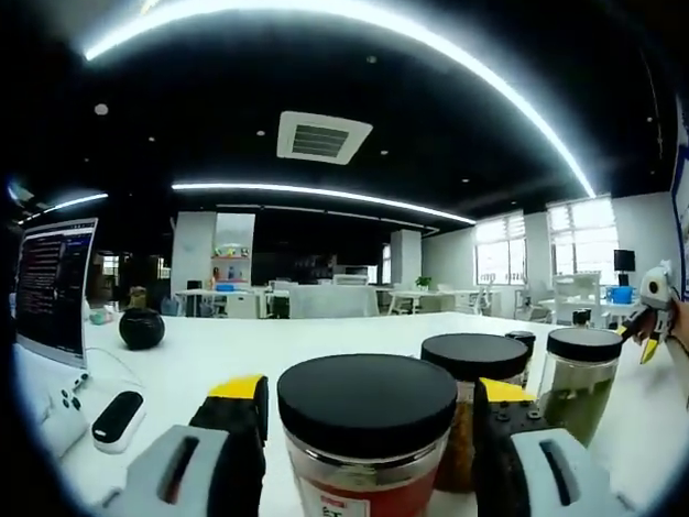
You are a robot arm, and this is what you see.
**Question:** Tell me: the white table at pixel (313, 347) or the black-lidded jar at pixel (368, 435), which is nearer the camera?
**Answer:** the black-lidded jar

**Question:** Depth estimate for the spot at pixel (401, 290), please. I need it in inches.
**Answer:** about 183.8 inches

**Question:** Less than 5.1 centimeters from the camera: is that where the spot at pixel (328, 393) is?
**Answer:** no

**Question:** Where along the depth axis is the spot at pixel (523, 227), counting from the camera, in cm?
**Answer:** about 394.8 centimeters

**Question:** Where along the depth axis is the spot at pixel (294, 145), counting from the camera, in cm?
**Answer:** about 249.0 centimeters

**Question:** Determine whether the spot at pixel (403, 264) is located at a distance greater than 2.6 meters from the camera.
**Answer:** yes

